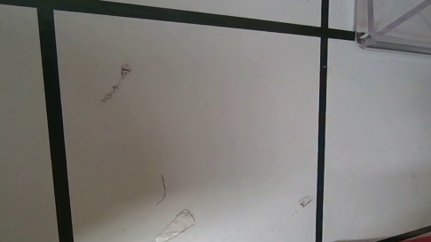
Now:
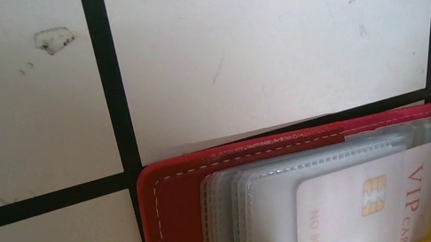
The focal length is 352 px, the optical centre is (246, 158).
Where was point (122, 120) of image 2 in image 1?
[319, 235]
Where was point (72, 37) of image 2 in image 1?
[311, 200]
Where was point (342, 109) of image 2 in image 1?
[405, 232]
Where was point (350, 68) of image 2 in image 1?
[410, 211]
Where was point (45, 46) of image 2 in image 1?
[302, 204]
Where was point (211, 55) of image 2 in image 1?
[355, 206]
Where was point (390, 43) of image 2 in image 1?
[428, 198]
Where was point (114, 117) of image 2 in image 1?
[316, 234]
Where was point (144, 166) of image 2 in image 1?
out of view
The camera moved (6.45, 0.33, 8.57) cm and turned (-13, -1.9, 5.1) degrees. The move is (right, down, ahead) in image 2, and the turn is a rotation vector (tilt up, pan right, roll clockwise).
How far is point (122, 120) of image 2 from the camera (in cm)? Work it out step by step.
In image 1: (319, 235)
Lens distortion: small
Corrected for the turn = (319, 235) rotated by (13, 1.9, -5.1) degrees = (333, 147)
Disparity in x = 333 - 122 = 211 px
Pixels from centre = 333 - 246 = 87 px
Depth = (focal length * move right - pixels from centre * move ahead) / disparity = (352 * 6.45 - 87 * 8.57) / 211 = (2270.4 - 745.59) / 211 = 1524.81 / 211 = 7.2 cm
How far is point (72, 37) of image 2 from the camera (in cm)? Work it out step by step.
In image 1: (311, 200)
Lens distortion: small
Corrected for the turn = (311, 200) rotated by (13, 1.9, -5.1) degrees = (323, 113)
Disparity in x = 323 - 72 = 251 px
Pixels from centre = 323 - 246 = 77 px
Depth = (focal length * move right - pixels from centre * move ahead) / disparity = (352 * 6.45 - 77 * 8.57) / 251 = (2270.4 - 659.89) / 251 = 1610.51 / 251 = 6.4 cm
